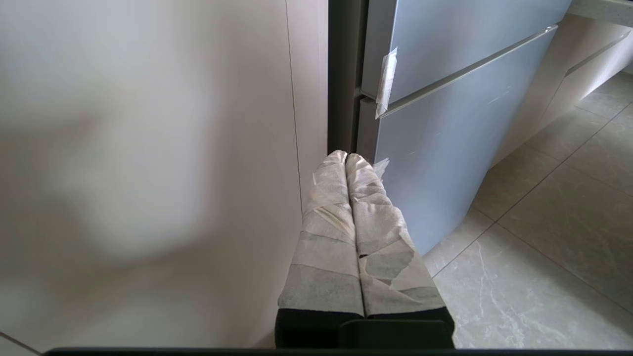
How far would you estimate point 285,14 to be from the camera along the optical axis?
0.394 metres

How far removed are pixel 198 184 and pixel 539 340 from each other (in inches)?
46.63

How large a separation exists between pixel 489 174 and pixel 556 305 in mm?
636

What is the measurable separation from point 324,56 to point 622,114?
2306mm

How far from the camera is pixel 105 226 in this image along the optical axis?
0.407 meters

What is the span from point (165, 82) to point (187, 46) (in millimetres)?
46

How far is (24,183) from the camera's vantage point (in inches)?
12.67

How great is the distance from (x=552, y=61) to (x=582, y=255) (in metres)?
0.753

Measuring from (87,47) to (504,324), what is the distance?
4.248 ft

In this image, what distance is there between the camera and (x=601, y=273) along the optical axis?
119.0cm

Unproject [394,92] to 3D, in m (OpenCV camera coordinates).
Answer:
(0.125, -0.135, 0.499)

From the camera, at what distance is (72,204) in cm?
36.4

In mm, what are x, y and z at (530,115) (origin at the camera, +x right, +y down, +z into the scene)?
(940, -278, 1391)

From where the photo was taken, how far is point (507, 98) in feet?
2.684

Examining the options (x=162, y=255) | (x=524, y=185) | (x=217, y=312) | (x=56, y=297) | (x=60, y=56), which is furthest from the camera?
(x=524, y=185)

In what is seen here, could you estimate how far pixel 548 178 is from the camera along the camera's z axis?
1.536 meters

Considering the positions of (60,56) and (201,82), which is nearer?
(60,56)

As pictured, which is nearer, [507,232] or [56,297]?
[56,297]

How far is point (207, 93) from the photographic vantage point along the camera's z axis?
39.2 cm

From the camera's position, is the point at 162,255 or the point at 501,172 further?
the point at 501,172

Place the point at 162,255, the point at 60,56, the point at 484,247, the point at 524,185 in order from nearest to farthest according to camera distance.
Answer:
the point at 60,56 → the point at 162,255 → the point at 484,247 → the point at 524,185

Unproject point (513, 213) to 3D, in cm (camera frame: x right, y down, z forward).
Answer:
(86.1, 14.5, 138.6)

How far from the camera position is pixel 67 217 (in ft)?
1.211
